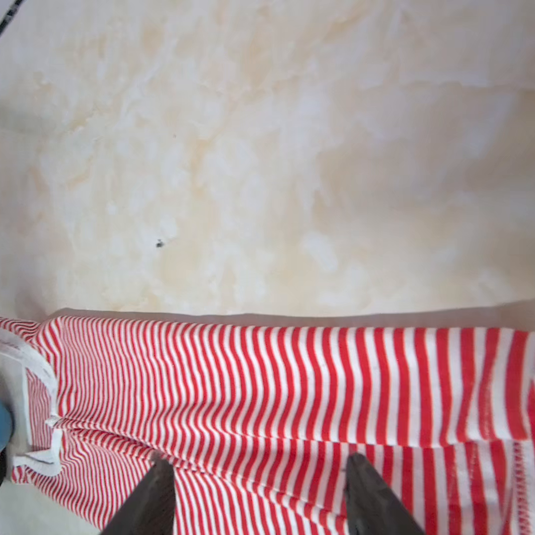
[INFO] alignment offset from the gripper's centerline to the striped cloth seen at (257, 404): 0.004 m to the left, 0.073 m down
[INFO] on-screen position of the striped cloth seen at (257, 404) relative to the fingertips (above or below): above
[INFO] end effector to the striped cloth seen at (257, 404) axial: 0.102 m
